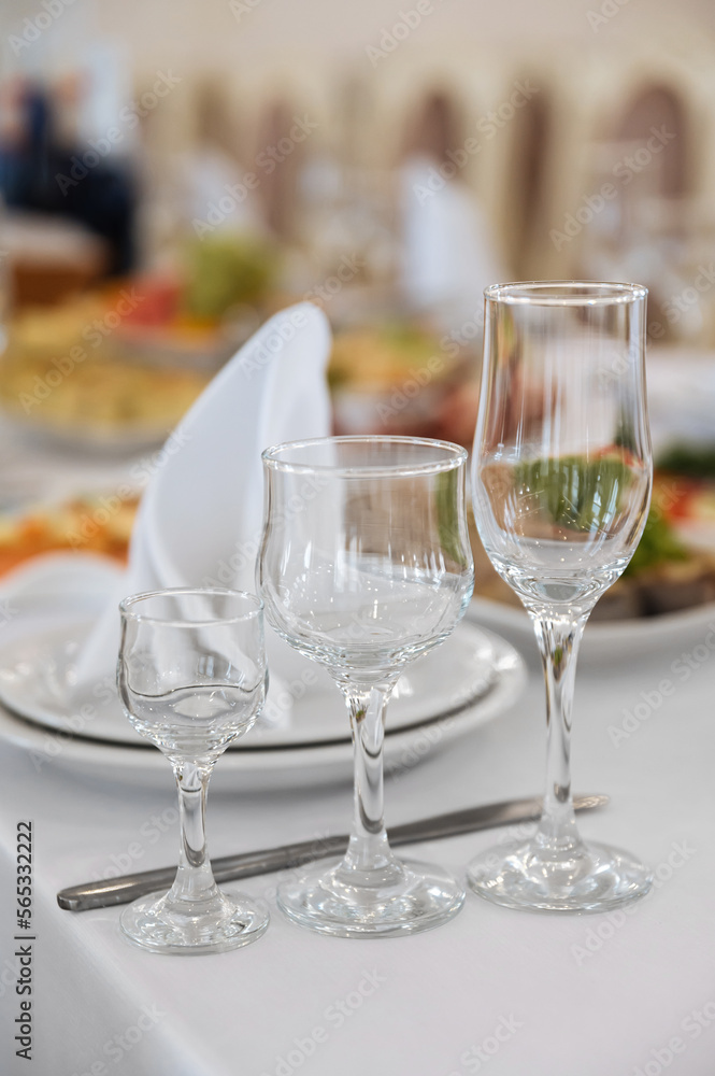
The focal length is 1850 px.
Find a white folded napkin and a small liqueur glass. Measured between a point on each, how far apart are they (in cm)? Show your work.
White folded napkin: pixel (222, 477), depth ≈ 68.7 cm
Small liqueur glass: pixel (191, 727), depth ≈ 54.7 cm
Gap across the image ≈ 7.9 cm
Depth gap = 68.7 − 54.7 = 14.0 cm
Distance = √(gap across the image² + depth gap²) = √(7.9² + 14.0²) = 16.1 cm
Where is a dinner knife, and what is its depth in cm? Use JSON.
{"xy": [311, 851], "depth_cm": 59.6}
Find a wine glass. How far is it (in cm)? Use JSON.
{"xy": [562, 535], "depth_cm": 56.3}
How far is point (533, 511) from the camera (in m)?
0.564
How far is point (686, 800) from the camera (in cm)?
64.2
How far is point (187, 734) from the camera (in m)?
0.547
